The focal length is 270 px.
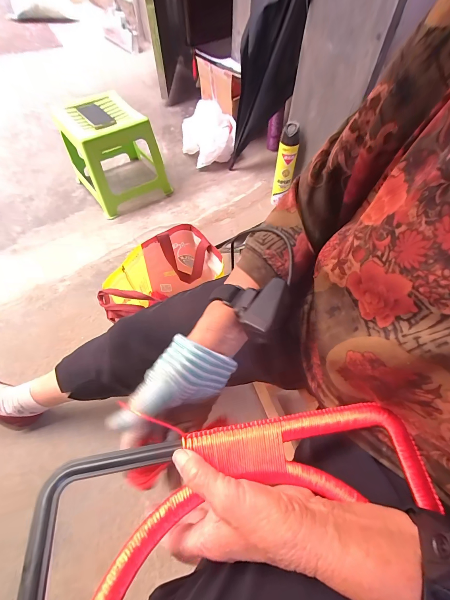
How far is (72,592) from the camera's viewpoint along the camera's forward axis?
474mm

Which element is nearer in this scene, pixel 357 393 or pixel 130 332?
pixel 357 393

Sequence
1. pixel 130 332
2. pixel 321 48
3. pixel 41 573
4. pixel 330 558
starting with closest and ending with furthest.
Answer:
pixel 330 558
pixel 41 573
pixel 130 332
pixel 321 48

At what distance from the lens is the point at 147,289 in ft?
2.540

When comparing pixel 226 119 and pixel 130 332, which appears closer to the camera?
pixel 130 332

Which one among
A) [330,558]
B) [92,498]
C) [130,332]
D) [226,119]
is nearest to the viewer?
[330,558]

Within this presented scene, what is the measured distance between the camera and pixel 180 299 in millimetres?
444

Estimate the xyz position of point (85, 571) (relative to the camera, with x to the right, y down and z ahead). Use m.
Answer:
(-0.277, 0.545, 0.491)

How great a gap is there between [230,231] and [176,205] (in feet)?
0.878

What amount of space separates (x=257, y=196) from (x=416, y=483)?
3.549 ft

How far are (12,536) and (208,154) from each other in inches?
51.87

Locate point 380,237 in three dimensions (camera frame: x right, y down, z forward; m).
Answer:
(0.120, -0.046, 0.207)

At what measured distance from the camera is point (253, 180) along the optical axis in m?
1.189

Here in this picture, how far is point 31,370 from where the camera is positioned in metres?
0.739

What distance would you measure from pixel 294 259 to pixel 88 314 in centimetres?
73.1

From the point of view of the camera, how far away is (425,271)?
177 millimetres

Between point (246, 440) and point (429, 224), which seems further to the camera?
point (246, 440)

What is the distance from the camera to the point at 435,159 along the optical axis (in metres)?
0.182

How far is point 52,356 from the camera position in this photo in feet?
2.503

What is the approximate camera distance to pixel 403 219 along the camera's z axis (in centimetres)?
18.9

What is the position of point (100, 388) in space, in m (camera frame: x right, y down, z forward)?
(-0.245, 0.180, 0.519)

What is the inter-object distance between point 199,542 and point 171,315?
29.7 centimetres

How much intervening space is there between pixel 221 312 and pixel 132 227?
2.922 ft
